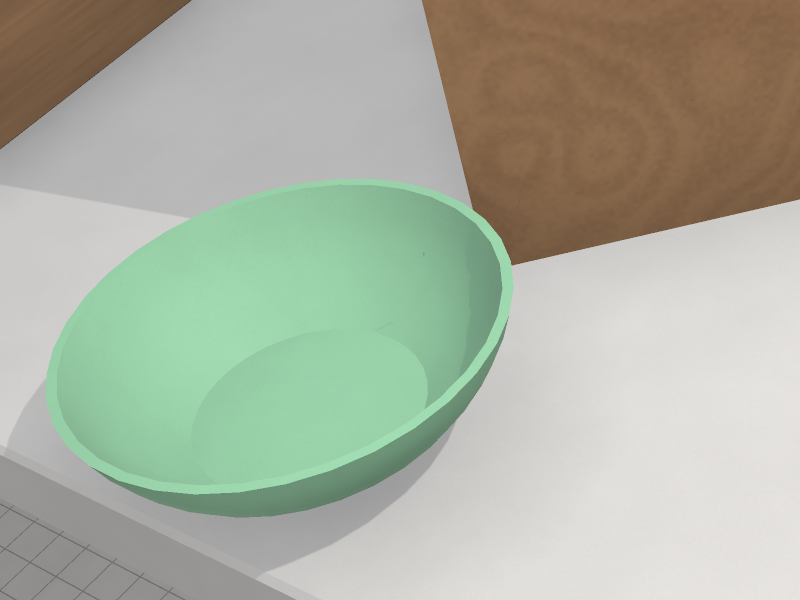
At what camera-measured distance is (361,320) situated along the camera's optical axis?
0.459 metres

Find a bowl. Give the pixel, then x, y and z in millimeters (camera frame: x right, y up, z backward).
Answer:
[283,347], at (-35, -14, -461)

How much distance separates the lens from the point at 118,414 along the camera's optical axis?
431 millimetres

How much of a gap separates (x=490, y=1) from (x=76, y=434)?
0.160m

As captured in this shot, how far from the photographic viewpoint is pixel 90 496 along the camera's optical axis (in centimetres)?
43.7

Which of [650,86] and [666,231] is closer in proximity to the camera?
[650,86]

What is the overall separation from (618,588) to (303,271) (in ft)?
0.497

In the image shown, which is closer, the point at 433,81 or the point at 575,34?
the point at 575,34

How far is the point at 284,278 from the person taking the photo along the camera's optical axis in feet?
1.536

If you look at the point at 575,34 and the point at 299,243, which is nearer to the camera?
the point at 575,34

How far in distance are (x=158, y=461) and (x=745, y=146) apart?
19.2 centimetres

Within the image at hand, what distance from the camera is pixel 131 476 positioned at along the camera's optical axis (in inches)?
14.92

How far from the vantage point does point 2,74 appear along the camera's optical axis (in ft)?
1.955

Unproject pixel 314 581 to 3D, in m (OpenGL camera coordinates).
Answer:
(-0.022, -0.071, -0.389)

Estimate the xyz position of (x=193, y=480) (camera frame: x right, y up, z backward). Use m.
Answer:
(-0.056, -0.049, -0.418)

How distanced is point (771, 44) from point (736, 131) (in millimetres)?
29

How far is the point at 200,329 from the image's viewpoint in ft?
1.513

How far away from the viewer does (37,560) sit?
1.785 m
